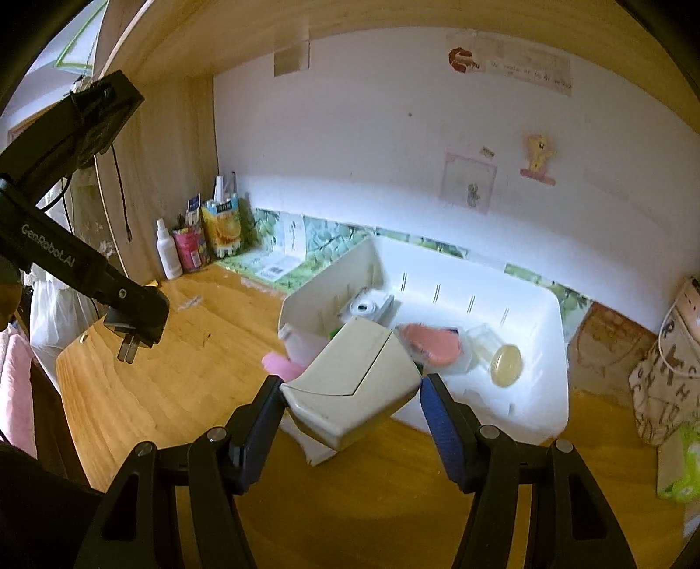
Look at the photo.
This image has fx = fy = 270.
measured depth of the beige wedge-shaped box @ (354, 384) = 106 mm
farther target (the spot at (364, 171), the spot at (514, 360)) = The spot at (364, 171)
distance the spot at (451, 279) to the beige wedge-shaped box @ (354, 384) = 335 mm
distance from camera to the white bin @ (543, 379) = 251 mm
sensor-to-spot at (306, 167) distance = 422 mm
